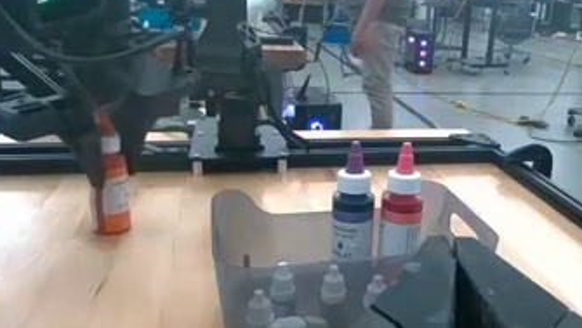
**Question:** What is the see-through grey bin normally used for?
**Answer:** It is normally used for holding and storing small items.

**Question:** Depth of the spot at pixel (x=433, y=141) from the viewer?
**Answer:** 0.862 meters

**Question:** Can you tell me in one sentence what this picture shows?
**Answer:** A dark robot arm holds an orange bottle at a workbench, near a translucent bin of colourful and white-capped bottles, with a person standing in the room behind.

**Question:** How far off is the purple-capped bottle at pixel (x=355, y=212) from whoever took this picture?
**Answer:** 0.469 meters

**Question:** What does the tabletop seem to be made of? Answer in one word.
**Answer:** Wood

**Question:** Estimate the distance between the camera and the red-capped bottle at pixel (x=402, y=205).
**Answer:** 0.463 meters

